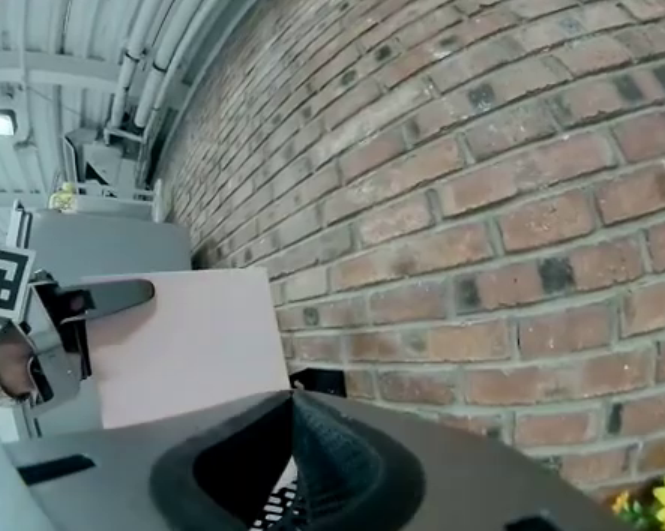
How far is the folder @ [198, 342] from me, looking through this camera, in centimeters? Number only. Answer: 21.0
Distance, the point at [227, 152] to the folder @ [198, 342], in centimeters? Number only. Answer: 65.8
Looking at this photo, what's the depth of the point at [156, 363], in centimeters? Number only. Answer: 17.6
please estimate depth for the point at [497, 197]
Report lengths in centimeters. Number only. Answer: 23.9
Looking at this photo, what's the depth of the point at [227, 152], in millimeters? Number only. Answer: 645
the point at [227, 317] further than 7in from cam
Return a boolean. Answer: True
